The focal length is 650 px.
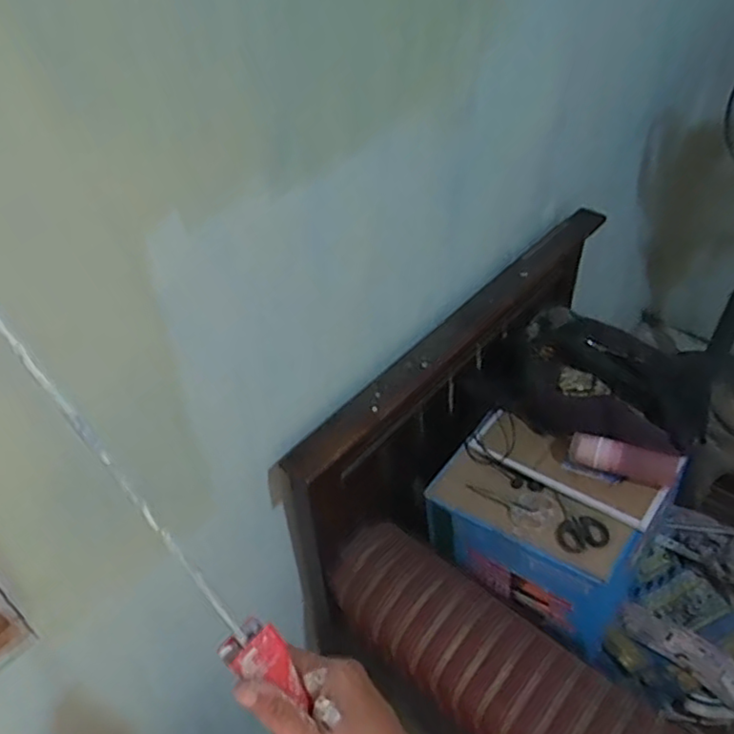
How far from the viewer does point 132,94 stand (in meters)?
0.534

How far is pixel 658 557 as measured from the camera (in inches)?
46.26

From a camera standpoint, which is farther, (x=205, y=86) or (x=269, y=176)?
(x=269, y=176)

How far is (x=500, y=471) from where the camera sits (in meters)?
1.031

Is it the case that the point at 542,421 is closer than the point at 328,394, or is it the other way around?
the point at 328,394

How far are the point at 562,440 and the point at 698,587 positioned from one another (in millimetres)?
386

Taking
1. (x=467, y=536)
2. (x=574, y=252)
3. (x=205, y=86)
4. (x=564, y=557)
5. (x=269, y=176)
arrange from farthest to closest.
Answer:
(x=574, y=252) > (x=467, y=536) > (x=564, y=557) > (x=269, y=176) > (x=205, y=86)

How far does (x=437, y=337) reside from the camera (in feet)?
3.453

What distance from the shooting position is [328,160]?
742mm

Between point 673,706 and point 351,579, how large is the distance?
1.718ft

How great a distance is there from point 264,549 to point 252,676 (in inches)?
26.71

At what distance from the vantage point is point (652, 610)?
1107 mm

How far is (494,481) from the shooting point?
101.7cm

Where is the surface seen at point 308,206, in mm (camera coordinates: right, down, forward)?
(-69, -188, 765)

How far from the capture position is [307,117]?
69.7 cm

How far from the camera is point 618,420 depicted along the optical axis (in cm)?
104.9

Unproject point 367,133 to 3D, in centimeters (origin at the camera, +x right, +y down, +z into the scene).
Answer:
(0.1, -27.3, 76.4)

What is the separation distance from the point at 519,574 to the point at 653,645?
10.66 inches

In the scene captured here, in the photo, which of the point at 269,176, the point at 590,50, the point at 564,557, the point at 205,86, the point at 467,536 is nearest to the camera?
the point at 205,86

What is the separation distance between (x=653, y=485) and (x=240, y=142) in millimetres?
768

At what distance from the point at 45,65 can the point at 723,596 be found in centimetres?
124.2

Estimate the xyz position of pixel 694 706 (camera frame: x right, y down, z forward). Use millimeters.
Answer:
(497, 516, 989)

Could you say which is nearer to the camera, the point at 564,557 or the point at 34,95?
the point at 34,95
